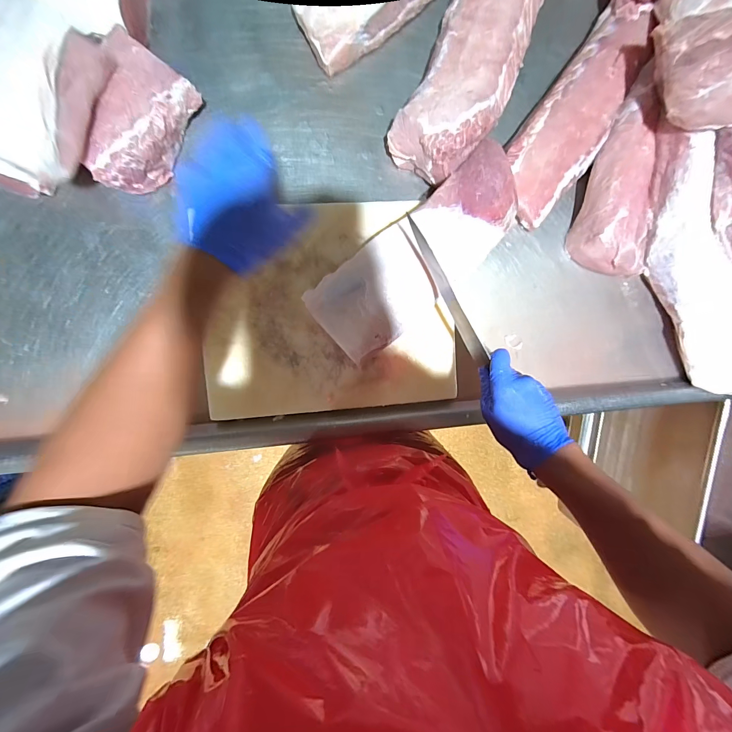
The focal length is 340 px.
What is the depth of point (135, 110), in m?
0.423
